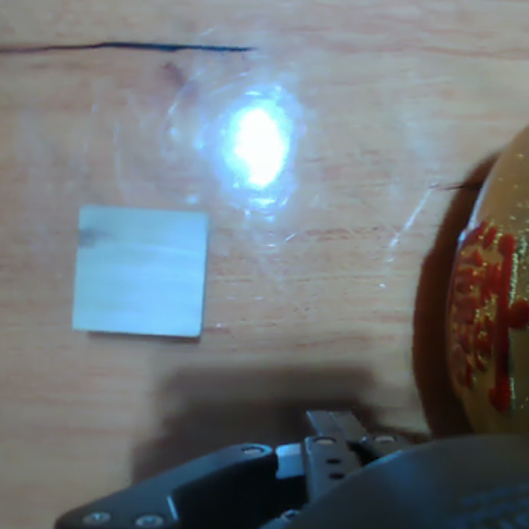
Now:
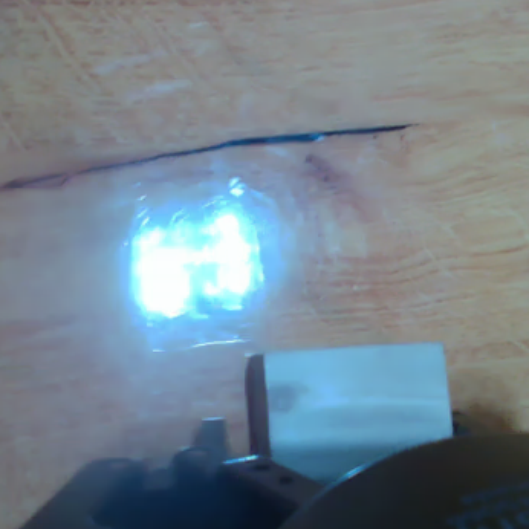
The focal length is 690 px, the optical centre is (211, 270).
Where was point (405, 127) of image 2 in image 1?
[248, 50]
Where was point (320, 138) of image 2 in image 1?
[179, 50]
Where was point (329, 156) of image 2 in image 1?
[183, 65]
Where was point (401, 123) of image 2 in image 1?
[245, 46]
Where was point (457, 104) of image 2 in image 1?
[292, 36]
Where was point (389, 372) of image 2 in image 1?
[163, 230]
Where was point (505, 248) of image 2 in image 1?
[308, 157]
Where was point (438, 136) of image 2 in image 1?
[272, 60]
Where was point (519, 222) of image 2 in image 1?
[323, 138]
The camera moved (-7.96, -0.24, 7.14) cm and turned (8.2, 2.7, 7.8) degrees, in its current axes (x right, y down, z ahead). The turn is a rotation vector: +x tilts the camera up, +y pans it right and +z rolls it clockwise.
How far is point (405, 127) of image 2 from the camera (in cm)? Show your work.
In image 1: (248, 50)
Lens distortion: small
Corrected for the turn = (248, 50) rotated by (-8.2, -2.7, -7.8) degrees = (192, 154)
Shift in x = 192 - 405 = -213 px
Pixels from centre = 192 - 211 = -19 px
Depth = (focal length · move right - pixels from centre · move ahead) / shift = (690 · (-7.96) - (-19) · 7.14) / (-213) = (-5492.4 - (-135.66)) / (-213) = -5356.74 / (-213) = 25.1 cm
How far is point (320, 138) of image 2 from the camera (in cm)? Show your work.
In image 1: (179, 50)
Lens distortion: small
Corrected for the turn = (179, 50) rotated by (-8.2, -2.7, -7.8) degrees = (126, 162)
Shift in x = 126 - 320 = -194 px
Pixels from centre = 126 - 211 = -85 px
Depth = (focal length · move right - pixels from centre · move ahead) / shift = (690 · (-7.96) - (-85) · 7.14) / (-194) = (-5492.4 - (-606.9)) / (-194) = -4885.5 / (-194) = 25.2 cm
